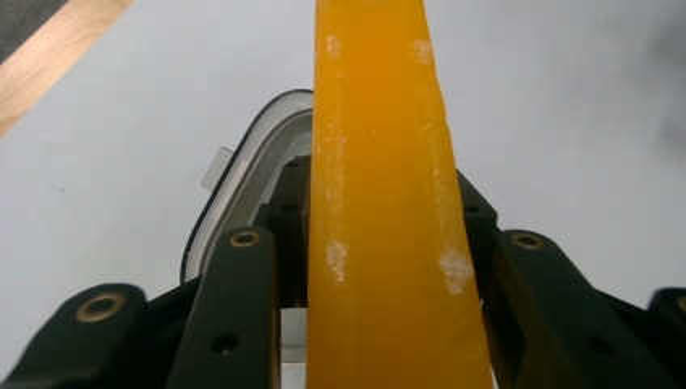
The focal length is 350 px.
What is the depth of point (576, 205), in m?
0.22
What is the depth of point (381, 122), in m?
0.09
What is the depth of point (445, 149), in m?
0.08
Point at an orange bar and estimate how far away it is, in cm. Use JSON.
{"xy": [397, 336], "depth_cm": 6.7}
